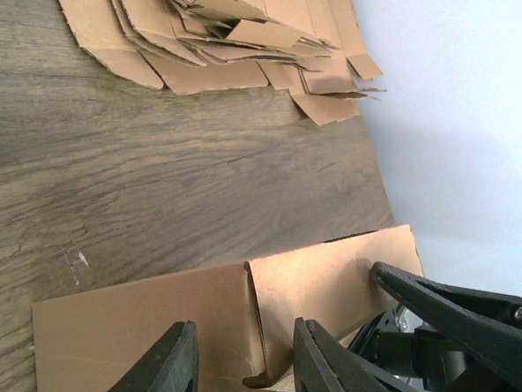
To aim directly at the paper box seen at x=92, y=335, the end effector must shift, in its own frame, down.
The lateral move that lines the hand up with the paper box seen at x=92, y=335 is 72 mm to the left.
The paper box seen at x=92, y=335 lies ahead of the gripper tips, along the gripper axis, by 52 mm.
